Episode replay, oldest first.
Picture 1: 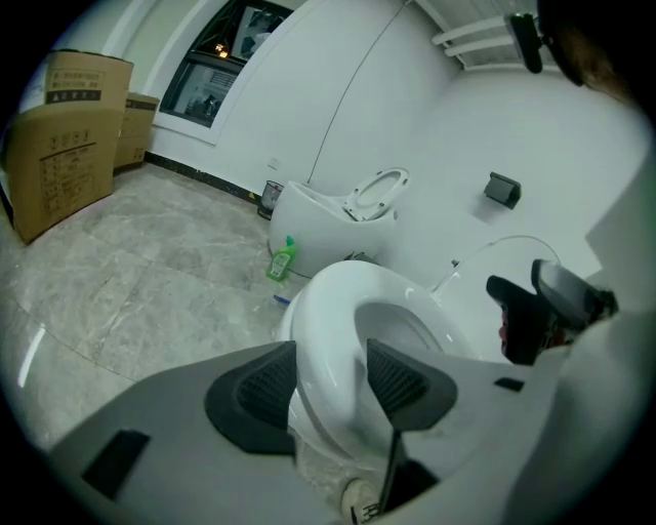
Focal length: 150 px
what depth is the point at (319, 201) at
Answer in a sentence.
In camera coordinates, the point at (319, 201) has a depth of 38.0 in.
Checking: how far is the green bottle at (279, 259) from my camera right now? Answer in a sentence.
In camera coordinates, the green bottle at (279, 259) has a depth of 26.7 in.
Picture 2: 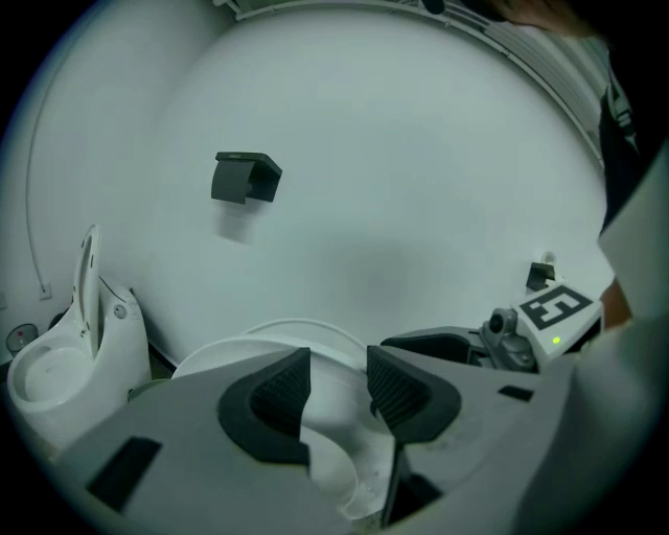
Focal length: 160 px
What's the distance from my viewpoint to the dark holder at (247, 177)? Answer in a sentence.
From the lens, the dark holder at (247, 177) is about 12.9 in away.
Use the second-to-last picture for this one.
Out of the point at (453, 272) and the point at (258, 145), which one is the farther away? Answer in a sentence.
Of the point at (453, 272) and the point at (258, 145), the one with the larger depth is the point at (258, 145).
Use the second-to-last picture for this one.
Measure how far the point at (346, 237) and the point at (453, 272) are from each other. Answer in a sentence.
The distance from the point at (346, 237) to the point at (453, 272) is 18.7 in.
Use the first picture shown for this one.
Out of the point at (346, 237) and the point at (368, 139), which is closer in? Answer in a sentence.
From the camera's viewpoint, the closer of the point at (346, 237) and the point at (368, 139) is the point at (346, 237).
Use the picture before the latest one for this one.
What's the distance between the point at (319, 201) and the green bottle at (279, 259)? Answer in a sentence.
The distance separating the point at (319, 201) and the green bottle at (279, 259) is roughly 20.0 in.
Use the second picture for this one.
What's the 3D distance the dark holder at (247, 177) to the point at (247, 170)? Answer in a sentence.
The distance from the dark holder at (247, 177) to the point at (247, 170) is 0.7 in.
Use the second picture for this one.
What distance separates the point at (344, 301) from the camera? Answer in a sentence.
The distance between the lens and the point at (344, 301) is 17.7 in.
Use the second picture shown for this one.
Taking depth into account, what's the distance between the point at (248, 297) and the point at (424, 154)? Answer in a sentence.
As the crow flies, the point at (248, 297) to the point at (424, 154) is 28.1 in.
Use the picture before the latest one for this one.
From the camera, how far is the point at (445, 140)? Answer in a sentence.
Seen from the camera, the point at (445, 140) lies at a depth of 34.4 in.
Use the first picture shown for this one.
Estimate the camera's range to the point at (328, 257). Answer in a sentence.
The depth of the point at (328, 257) is 31.4 in.
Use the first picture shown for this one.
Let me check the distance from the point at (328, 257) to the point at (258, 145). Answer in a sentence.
The point at (328, 257) and the point at (258, 145) sit about 44.0 in from each other.
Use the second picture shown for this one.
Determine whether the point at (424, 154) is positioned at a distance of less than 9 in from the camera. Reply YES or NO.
NO
